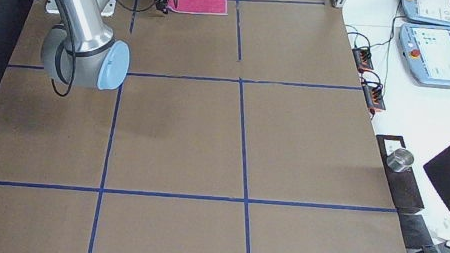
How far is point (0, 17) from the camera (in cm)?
140.0
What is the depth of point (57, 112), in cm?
116.7
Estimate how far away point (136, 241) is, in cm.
94.7
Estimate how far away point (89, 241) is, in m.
0.95
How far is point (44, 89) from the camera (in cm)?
122.0
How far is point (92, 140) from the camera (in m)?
1.11
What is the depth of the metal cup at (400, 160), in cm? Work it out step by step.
True size ≈ 7.6 cm
Edge pixels: (386, 160), (413, 160)
Size in pixels = 413 - 386 = 27 px
Focal length ≈ 370 px
Depth = focal length · true size / size in pixels = 370 · 7.6 / 27 = 104.1 cm
